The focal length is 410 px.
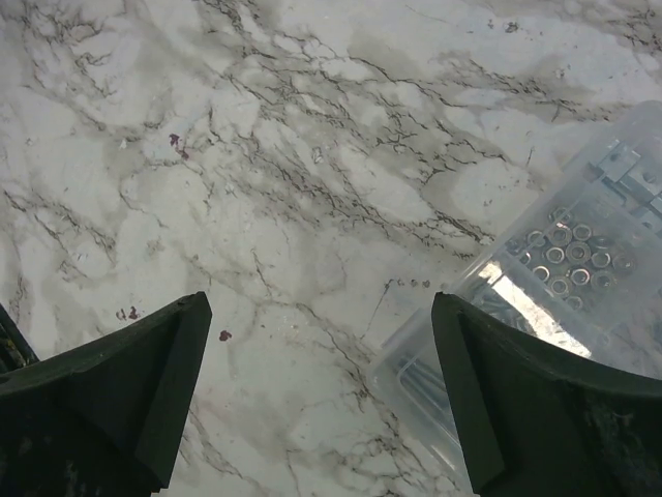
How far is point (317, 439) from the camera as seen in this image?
0.878 feet

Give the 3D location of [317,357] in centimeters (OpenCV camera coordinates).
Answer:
(-1.1, 7.1, 27.0)

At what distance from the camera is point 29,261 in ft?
1.10

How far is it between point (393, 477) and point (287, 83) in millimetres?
273

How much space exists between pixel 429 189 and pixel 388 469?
0.588ft

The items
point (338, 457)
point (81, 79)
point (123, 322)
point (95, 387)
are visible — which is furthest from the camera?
point (81, 79)

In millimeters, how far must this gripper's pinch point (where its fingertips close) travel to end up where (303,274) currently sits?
127

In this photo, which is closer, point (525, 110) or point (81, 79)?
point (525, 110)

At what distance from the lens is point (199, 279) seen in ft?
0.97

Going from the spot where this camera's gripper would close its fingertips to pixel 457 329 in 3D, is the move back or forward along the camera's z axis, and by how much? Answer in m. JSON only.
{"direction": "back", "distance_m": 0.030}

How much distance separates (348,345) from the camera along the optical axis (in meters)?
0.27

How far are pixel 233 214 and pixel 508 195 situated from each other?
0.604ft

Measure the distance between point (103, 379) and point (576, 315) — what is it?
0.760 feet

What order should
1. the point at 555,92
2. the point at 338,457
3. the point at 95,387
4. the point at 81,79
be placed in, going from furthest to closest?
1. the point at 81,79
2. the point at 338,457
3. the point at 555,92
4. the point at 95,387

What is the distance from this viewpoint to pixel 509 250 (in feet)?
0.78

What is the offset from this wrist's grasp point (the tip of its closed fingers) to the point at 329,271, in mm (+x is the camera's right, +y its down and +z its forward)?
(3, -6, 122)

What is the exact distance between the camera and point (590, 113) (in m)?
0.24

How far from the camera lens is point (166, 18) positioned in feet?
1.03

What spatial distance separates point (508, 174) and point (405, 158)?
0.06 metres

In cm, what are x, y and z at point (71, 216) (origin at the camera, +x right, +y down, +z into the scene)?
(-21.4, -2.8, 32.7)

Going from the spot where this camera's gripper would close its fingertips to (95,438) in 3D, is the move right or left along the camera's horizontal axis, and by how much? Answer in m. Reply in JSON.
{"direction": "left", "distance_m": 0.042}

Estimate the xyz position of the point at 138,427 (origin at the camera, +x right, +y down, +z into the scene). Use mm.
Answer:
(-47, 42, 97)

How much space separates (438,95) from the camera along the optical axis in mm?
259

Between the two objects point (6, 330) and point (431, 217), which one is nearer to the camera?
point (431, 217)

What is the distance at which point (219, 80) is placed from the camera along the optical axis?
0.981 ft

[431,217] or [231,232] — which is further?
[231,232]

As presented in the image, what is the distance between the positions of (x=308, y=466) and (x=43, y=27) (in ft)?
1.36
